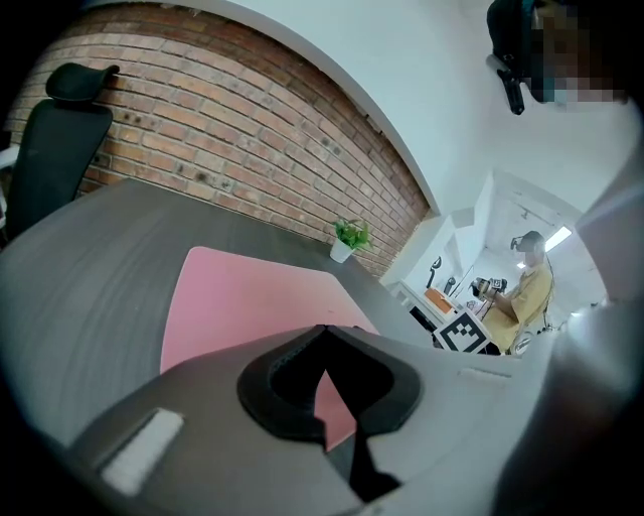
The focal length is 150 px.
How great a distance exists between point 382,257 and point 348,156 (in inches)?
34.14

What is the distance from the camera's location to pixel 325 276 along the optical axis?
0.512m

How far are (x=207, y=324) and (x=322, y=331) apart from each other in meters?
0.185

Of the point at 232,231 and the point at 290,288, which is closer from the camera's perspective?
the point at 290,288

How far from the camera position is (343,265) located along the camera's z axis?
71.4 cm

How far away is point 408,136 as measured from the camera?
57.5cm

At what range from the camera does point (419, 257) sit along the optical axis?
1.207m

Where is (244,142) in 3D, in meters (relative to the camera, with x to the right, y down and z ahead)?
(-0.293, -0.413, 0.451)

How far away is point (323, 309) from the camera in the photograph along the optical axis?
35.1 cm

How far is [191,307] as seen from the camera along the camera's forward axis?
0.574 feet

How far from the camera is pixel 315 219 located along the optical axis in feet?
2.523

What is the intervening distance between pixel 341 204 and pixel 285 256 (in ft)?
1.531

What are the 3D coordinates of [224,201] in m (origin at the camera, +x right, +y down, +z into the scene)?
(-0.395, -0.213, 0.531)

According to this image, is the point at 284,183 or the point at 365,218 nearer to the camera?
the point at 284,183

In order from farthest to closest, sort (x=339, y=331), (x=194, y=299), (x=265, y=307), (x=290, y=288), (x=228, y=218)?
(x=228, y=218), (x=290, y=288), (x=265, y=307), (x=194, y=299), (x=339, y=331)

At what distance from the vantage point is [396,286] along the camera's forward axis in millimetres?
1197

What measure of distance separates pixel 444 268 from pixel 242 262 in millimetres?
3150

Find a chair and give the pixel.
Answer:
(58, 145)
